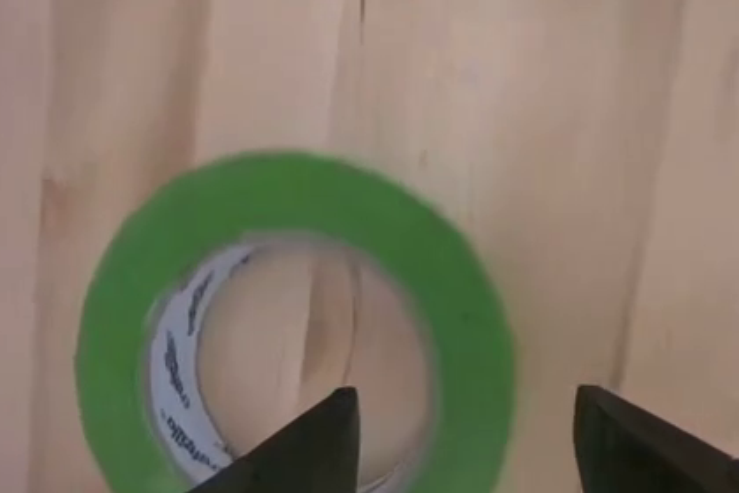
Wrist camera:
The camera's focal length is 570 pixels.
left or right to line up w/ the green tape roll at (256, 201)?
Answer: left
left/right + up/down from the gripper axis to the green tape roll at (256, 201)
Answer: 5.2 centimetres left, 3.1 centimetres up
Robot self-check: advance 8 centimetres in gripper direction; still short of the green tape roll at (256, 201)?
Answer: No
